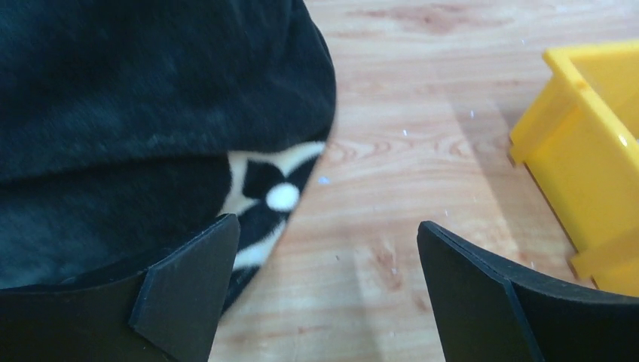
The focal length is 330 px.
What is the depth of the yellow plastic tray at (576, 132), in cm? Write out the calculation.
True span ≈ 14.2 cm
Edge pixels: (574, 47), (574, 268)
Span in the image = 268 - 47 = 221 px
Distance from the camera = focal length * true span / span in the image = 330 * 14.2 / 221 = 21.2 cm
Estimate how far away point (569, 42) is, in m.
0.331
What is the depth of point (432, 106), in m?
0.288
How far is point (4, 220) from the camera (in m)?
0.123
